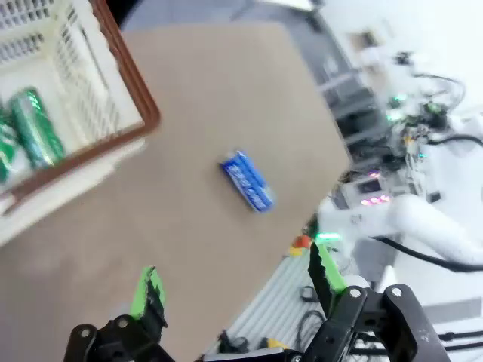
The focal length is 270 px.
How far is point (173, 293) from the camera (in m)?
0.41
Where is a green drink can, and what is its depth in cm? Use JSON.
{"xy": [35, 124], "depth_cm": 27.6}
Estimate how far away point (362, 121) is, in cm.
238.6
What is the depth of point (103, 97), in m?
0.27
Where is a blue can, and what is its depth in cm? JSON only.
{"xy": [247, 181], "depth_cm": 54.7}
